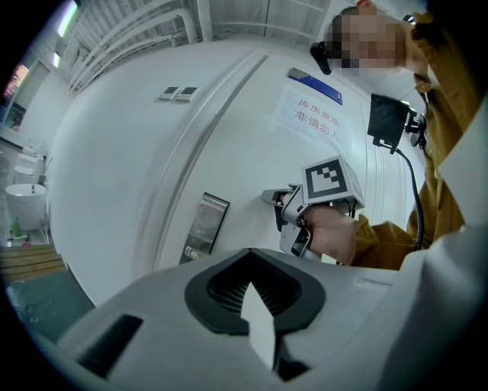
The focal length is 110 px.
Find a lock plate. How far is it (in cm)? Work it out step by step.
Location: (204, 227)
Edge pixels: (190, 227), (217, 237)
Span in the image = sqrt((217 - 190)^2 + (237 - 227)^2) = 29 px
True span: about 7.0 cm
Depth = focal length * true span / span in the image = 110 * 7.0 / 29 = 26.6 cm
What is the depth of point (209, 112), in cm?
33.0
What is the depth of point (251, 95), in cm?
34.1
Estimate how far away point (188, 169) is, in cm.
30.0
